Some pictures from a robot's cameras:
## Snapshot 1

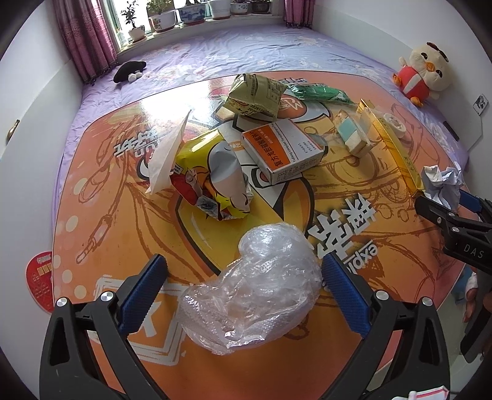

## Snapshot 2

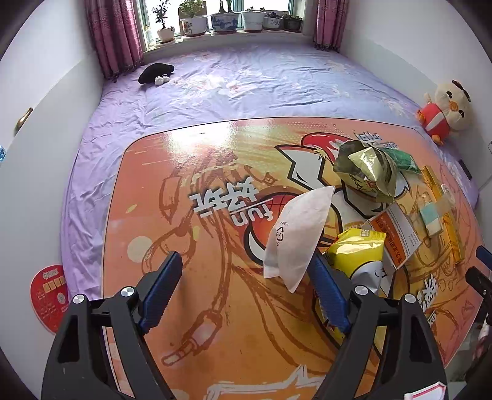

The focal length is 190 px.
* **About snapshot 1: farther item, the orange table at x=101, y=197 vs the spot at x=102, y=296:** the orange table at x=101, y=197
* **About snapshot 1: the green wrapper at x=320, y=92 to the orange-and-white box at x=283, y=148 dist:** 0.143 meters
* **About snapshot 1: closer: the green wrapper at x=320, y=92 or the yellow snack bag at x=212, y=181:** the yellow snack bag
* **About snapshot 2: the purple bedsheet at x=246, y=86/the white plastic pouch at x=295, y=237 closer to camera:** the white plastic pouch
